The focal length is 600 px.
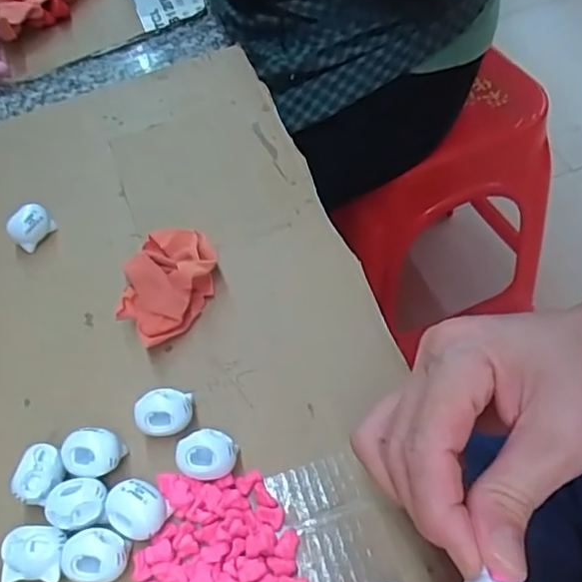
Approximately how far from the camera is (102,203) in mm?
377

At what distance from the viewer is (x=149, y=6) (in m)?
0.51

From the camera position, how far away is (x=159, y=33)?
1.632ft

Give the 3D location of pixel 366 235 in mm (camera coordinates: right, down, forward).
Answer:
(96, -71, 764)

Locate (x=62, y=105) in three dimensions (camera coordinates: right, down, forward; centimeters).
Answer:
(-17.1, -13.9, 44.6)

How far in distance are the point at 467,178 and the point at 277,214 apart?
457mm

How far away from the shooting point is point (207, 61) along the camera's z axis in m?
0.45

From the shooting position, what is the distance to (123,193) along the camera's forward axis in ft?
1.24

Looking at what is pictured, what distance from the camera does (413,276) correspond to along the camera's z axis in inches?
40.10

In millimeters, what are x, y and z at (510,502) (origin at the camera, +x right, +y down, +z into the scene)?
(72, 69, 194)

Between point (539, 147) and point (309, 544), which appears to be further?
point (539, 147)

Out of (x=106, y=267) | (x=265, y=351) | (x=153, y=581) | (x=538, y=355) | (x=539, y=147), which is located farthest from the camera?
(x=539, y=147)

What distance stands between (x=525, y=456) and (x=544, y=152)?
2.206 feet

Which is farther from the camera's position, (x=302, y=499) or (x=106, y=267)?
(x=106, y=267)

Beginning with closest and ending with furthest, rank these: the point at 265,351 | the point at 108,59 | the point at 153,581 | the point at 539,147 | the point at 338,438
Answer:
1. the point at 153,581
2. the point at 338,438
3. the point at 265,351
4. the point at 108,59
5. the point at 539,147

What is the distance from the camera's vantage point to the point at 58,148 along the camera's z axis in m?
0.42

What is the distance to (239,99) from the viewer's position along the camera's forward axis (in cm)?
41.8

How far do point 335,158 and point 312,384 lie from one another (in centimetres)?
42.7

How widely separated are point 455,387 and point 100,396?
0.18 m

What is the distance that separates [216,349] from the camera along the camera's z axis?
0.30 meters

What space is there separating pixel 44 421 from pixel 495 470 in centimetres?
20.9

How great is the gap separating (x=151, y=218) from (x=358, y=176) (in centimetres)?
37.8

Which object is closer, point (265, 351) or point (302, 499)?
point (302, 499)
